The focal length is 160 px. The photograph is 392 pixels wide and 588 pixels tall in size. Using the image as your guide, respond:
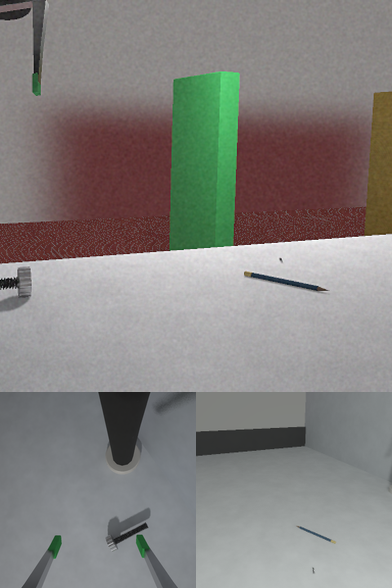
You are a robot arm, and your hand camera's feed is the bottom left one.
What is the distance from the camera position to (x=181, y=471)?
0.994 ft

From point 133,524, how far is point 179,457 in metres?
0.191

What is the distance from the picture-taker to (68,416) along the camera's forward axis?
0.457m

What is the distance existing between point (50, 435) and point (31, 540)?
30.2 cm

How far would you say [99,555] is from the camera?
395 millimetres

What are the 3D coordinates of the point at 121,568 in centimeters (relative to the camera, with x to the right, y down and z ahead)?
(5.7, 19.2, 38.3)

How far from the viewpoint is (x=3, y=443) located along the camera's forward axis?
1.579 feet

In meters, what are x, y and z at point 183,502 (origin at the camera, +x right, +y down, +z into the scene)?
(0.208, 0.031, 0.379)

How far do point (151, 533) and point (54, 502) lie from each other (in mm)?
267

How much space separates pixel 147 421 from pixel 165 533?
259mm

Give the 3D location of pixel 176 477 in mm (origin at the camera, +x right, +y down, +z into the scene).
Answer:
(170, -28, 338)

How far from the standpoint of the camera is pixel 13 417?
487 mm

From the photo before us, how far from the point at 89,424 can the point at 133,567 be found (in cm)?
39.7

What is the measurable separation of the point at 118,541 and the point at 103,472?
7.09 inches

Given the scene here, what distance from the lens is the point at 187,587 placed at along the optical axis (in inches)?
13.97

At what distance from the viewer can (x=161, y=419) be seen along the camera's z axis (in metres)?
0.260

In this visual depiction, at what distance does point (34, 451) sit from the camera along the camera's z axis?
0.461 m

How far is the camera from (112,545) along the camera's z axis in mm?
356
